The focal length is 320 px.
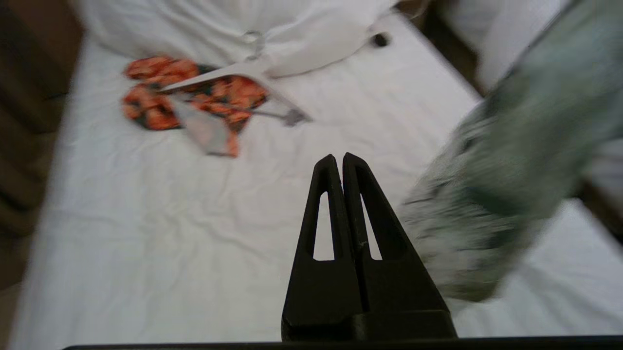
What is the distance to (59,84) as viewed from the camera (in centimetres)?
169.4

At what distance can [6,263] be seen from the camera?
1157 millimetres

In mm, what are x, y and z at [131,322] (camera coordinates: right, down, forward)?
(-326, 261, 559)

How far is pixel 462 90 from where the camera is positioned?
96.3 centimetres

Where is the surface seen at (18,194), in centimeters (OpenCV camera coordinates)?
(-125.2, 7.3, 132.3)

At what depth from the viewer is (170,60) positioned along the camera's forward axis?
963 millimetres

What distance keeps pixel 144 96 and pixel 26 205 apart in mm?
1006

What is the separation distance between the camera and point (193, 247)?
0.653 m

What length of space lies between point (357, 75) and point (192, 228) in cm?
68.3

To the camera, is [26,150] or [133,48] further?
[26,150]

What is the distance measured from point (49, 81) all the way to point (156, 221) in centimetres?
155.0

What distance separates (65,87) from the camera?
1714 mm

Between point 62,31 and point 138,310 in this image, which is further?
point 62,31

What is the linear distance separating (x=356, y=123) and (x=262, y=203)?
354 mm

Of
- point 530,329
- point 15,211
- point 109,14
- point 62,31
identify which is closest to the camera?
point 530,329

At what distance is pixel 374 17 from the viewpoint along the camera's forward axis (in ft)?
3.336

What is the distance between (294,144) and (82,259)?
1.759ft

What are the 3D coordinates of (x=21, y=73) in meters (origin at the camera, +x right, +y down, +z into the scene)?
(-1.387, -0.497, 1.486)

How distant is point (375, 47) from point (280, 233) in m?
0.778

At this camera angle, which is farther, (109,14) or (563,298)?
(109,14)

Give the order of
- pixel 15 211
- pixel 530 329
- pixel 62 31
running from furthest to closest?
1. pixel 62 31
2. pixel 15 211
3. pixel 530 329

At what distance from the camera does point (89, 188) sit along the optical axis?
74.5cm

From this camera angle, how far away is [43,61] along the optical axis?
5.246ft
